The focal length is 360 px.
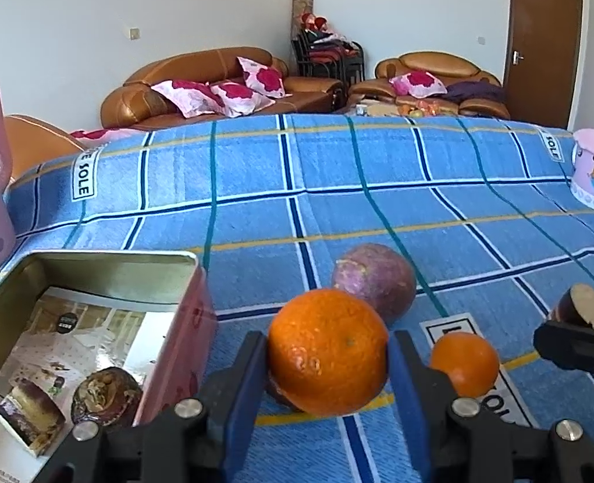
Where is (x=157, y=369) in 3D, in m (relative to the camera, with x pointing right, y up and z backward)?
(-0.058, -0.051, -0.131)

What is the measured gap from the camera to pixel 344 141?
0.38 m

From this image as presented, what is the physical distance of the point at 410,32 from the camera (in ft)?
11.32

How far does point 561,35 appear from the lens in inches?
105.00

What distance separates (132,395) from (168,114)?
88.89 inches

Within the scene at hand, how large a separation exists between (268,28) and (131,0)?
6.123 ft

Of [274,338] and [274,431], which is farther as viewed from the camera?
[274,431]

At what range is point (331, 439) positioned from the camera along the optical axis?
14.8cm

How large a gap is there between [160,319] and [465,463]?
0.654 ft

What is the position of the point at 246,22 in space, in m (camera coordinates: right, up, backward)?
(-0.565, 2.247, -3.155)

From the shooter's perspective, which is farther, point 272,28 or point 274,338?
point 272,28

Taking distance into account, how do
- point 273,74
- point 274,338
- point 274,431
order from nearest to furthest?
point 274,338 → point 274,431 → point 273,74

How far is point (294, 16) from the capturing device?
12.439ft

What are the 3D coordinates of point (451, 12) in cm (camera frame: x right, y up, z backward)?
(167.6, 262.3, -314.5)

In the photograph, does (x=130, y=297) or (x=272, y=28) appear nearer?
(x=130, y=297)

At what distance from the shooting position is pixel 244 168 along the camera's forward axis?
36.6cm

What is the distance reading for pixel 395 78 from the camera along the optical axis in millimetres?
3157

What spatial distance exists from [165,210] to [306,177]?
15.1cm

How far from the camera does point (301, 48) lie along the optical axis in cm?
360.5

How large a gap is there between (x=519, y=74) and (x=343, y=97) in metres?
2.10

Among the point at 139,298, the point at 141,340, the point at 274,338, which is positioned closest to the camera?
the point at 274,338

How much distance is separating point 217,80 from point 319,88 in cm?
103.9

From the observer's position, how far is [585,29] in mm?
2467
